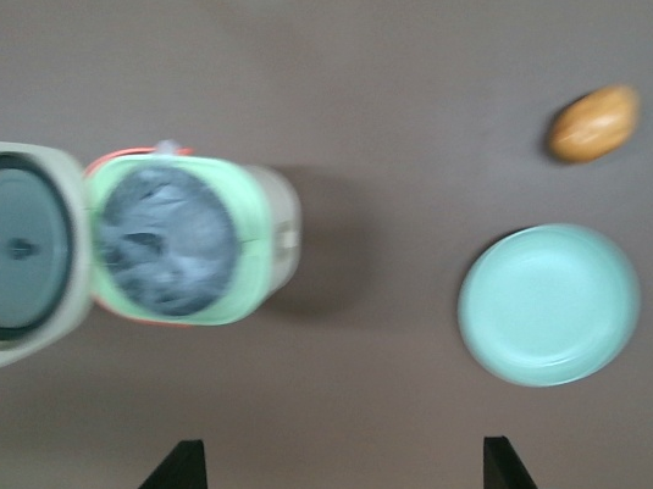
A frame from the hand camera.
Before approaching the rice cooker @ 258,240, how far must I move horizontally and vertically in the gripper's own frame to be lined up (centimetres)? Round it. The gripper should go 10 cm to the left and 5 cm up.
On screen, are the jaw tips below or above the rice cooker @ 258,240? The jaw tips appear below the rice cooker @ 258,240 in the photo.
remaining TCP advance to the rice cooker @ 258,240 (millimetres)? Approximately 292 mm.
